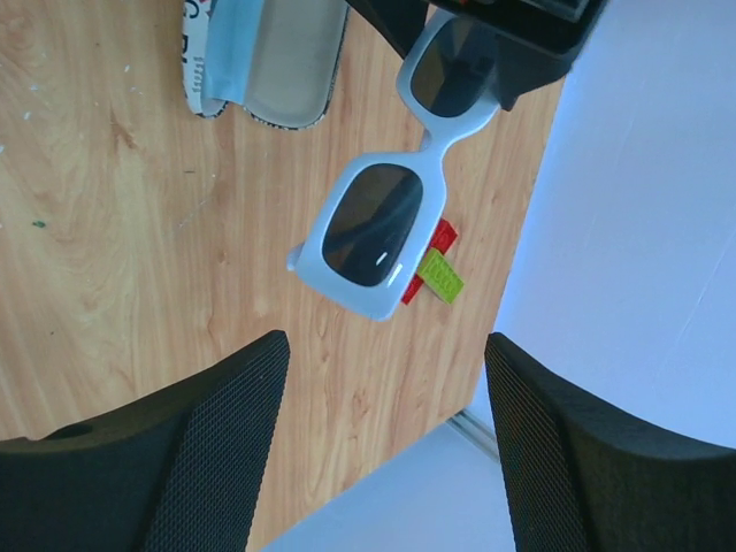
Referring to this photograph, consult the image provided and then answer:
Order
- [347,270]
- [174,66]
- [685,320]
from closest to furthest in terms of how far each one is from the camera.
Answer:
[347,270] → [174,66] → [685,320]

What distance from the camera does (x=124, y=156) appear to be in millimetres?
299

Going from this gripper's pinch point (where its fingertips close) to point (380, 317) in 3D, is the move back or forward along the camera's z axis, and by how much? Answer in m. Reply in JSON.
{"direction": "forward", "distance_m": 0.039}

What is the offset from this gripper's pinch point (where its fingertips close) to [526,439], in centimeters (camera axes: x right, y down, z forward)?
(2.5, 1.3, -5.6)

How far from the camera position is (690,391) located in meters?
0.579

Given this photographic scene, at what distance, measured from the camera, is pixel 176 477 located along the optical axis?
0.078 m

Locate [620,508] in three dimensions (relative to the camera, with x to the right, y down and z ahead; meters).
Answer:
(0.028, 0.026, 0.053)

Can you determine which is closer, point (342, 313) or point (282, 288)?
point (282, 288)

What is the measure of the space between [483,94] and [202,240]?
237mm

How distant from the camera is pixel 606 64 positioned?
554 millimetres

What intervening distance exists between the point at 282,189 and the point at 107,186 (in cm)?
12.2

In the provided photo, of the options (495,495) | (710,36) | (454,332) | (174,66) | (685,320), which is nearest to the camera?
(174,66)

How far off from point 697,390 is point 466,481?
368 mm

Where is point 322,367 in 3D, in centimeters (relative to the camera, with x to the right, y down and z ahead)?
(-4.6, 9.5, 52.2)

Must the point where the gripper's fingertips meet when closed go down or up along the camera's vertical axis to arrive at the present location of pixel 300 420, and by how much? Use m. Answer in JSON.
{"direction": "down", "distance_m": 0.136}

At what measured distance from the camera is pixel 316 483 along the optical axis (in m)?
0.622

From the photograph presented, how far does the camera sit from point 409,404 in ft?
2.279

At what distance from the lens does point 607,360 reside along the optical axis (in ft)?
2.134

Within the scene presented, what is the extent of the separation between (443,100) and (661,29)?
0.464m

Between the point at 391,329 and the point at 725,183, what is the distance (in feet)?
1.297

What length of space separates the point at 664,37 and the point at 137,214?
54.3 centimetres

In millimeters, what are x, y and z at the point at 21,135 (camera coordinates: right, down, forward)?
(-175, -71, 262)

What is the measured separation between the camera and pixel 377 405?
636 mm

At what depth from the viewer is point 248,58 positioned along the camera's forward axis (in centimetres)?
30.0

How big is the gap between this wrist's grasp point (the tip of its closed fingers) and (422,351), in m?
0.510

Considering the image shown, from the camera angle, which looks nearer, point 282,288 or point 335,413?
point 282,288

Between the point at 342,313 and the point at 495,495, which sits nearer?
the point at 342,313
